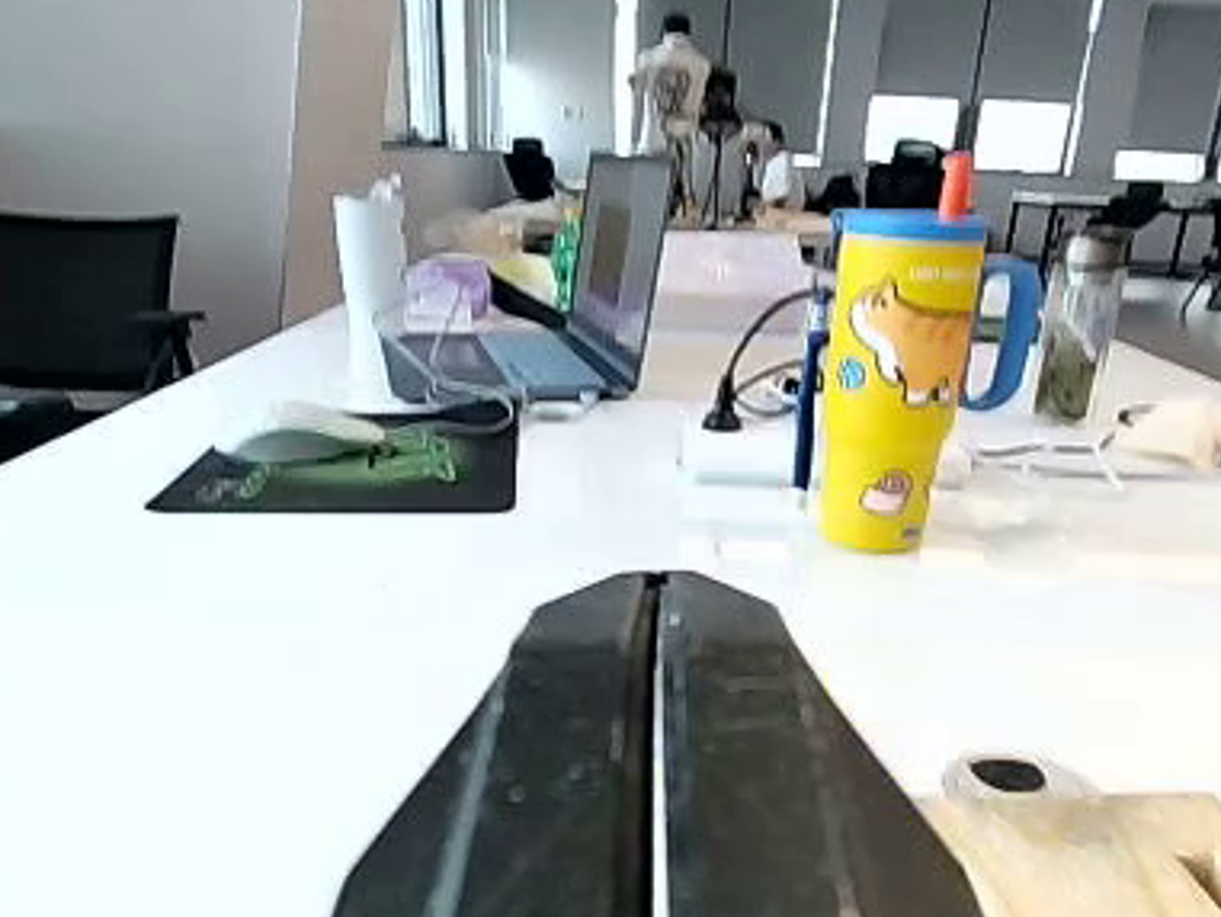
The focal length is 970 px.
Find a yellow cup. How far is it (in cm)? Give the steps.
Pixel: (905, 302)
Opposite edges: (905, 548), (944, 224)
Size in the image = sqrt((944 - 905)^2 + (548 - 224)^2) = 326 px
Real size ≈ 19.6 cm
Depth = focal length * real size / size in the image = 970 * 19.6 / 326 = 58.3 cm
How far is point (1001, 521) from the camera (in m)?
0.669
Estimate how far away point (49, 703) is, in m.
0.415
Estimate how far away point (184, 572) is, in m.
0.545
